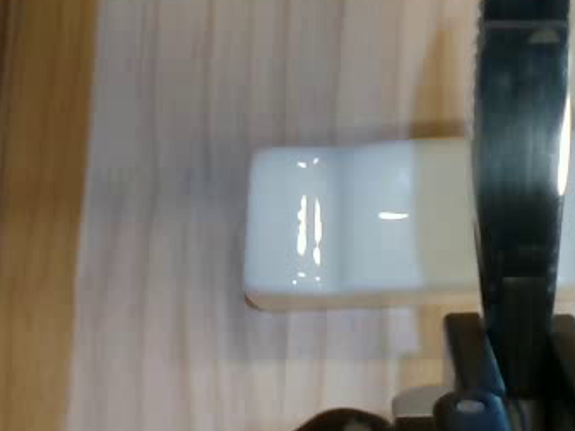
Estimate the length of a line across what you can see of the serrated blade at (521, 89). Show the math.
Real size ≈ 1.4 cm
Opposite edges: (477, 89), (567, 90)
Apparent size = √((567 - 477)² + (90 - 89)²) = 90 px
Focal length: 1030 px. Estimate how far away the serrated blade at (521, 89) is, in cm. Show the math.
Depth = focal length · real size / apparent size = 1030 · 1.4 / 90 = 16.0 cm
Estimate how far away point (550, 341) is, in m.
0.17
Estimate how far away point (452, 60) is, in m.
0.32
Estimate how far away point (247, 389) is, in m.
0.31
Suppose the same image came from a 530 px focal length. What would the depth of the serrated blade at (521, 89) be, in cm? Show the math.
Depth = focal length · real size / apparent size = 530 · 1.4 / 90 = 8.2 cm
